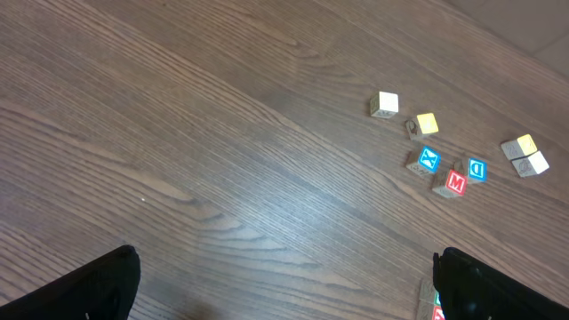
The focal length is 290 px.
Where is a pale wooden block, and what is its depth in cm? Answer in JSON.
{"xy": [530, 165], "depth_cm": 45.9}
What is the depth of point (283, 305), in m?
0.360
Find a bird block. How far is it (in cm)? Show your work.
Pixel: (384, 103)
Opposite edges: (370, 104), (397, 104)
Apparent size = 397 - 370 = 27 px
Physical size ~ 3.9 cm
Distance from the camera = focal length * physical size / apparent size = 290 * 3.9 / 27 = 41.9 cm
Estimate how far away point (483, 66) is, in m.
0.522
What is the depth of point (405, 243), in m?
0.413
